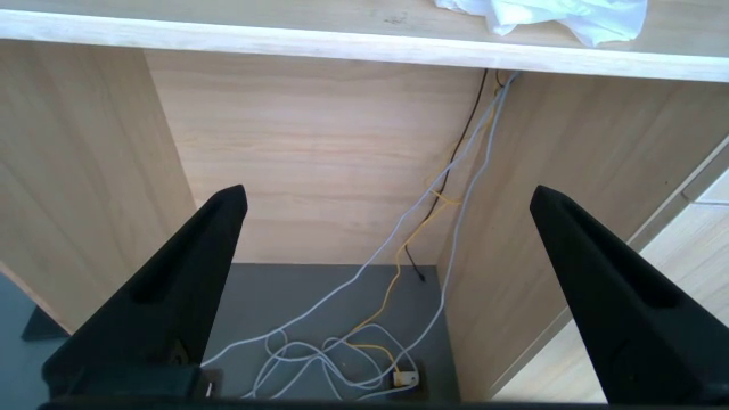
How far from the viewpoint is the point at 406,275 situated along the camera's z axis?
1.26 m

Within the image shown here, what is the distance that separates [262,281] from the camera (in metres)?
1.21

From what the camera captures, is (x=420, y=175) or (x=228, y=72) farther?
(x=420, y=175)

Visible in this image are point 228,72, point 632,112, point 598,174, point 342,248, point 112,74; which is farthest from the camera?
point 342,248

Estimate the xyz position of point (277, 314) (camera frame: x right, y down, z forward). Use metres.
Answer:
(-0.259, 0.291, 1.146)

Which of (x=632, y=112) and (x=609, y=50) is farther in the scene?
(x=632, y=112)

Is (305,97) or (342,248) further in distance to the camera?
(342,248)

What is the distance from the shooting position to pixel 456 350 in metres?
1.09

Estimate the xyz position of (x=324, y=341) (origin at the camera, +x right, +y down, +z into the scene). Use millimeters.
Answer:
(-117, 356, 1107)

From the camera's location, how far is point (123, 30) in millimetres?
233

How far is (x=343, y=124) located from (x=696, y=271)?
0.67 metres

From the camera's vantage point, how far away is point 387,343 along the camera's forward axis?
111.5 centimetres

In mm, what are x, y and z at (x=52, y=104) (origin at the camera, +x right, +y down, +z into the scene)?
(-412, -149, 509)

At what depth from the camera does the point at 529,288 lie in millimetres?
715

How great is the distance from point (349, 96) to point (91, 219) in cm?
52.3

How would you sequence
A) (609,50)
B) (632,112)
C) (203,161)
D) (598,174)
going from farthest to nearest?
(203,161) → (598,174) → (632,112) → (609,50)

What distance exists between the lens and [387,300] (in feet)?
3.92

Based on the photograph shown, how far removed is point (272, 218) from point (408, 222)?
1.281ft

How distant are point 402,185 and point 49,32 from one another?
84.4 centimetres

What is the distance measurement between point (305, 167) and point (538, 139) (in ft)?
1.77

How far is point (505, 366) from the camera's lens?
0.81m

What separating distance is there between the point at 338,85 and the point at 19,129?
0.53 meters

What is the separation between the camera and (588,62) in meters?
0.26
